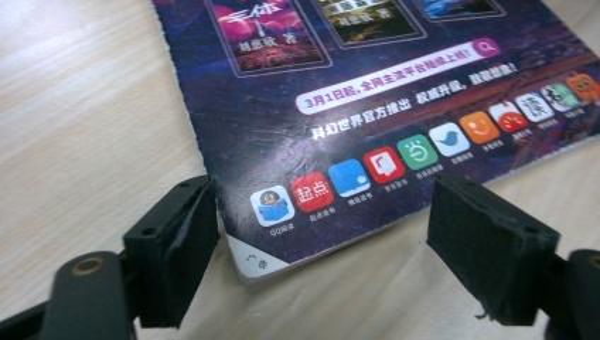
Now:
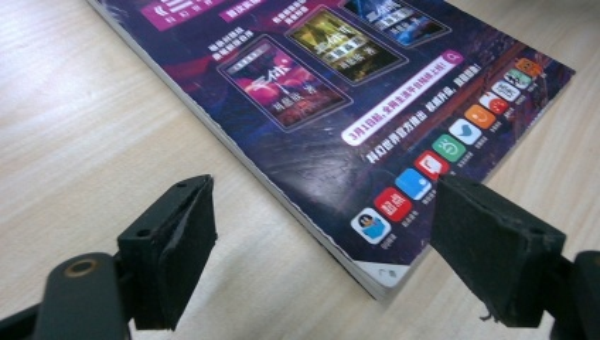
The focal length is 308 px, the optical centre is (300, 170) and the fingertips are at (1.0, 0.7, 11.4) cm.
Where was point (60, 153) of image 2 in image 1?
[54, 91]
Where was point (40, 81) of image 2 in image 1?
[26, 9]
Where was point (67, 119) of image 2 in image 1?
[60, 54]
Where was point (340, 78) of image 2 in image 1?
[331, 35]
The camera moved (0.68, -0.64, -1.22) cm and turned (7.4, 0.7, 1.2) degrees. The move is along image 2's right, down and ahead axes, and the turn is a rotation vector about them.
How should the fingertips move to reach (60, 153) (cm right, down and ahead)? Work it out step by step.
In image 1: (54, 91)
Lens distortion: small
Without the rotation = (54, 91) rotated by (-7.4, -0.7, -1.2) degrees = (52, 137)
Parallax in y = 137 − 153 = -16 px
Pixels from centre = 137 − 170 = -33 px
Depth = (focal length × move down − pixels from centre × move ahead) / parallax = (308 × (-0.64) − (-33) × (-1.22)) / (-16) = (-197.12 − 40.26) / (-16) = -237.38 / (-16) = 14.8 cm
Right of the camera ≈ -11.7 cm
Down from the camera ≈ -0.8 cm
From the fingertips = (right, down, depth) − fingertips = (-11.7, -0.8, 14.8) − (1.0, 0.7, 11.4) = (-12.7, -1.5, 3.4) cm
Is that point where the fingertips would close? no
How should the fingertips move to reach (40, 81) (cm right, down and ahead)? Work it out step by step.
In image 1: (26, 9)
Lens distortion: small
Without the rotation = (26, 9) rotated by (-7.4, -0.7, -1.2) degrees = (32, 61)
Parallax in y = 61 − 81 = -20 px
Pixels from centre = 61 − 170 = -109 px
Depth = (focal length × move down − pixels from centre × move ahead) / parallax = (308 × (-0.64) − (-109) × (-1.22)) / (-20) = (-197.12 − 132.98) / (-20) = -330.1 / (-20) = 16.5 cm
Right of the camera ≈ -14.1 cm
Down from the camera ≈ -4.8 cm
From the fingertips = (right, down, depth) − fingertips = (-14.1, -4.8, 16.5) − (1.0, 0.7, 11.4) = (-15.1, -5.5, 5.1) cm
Is that point where the fingertips would close? no
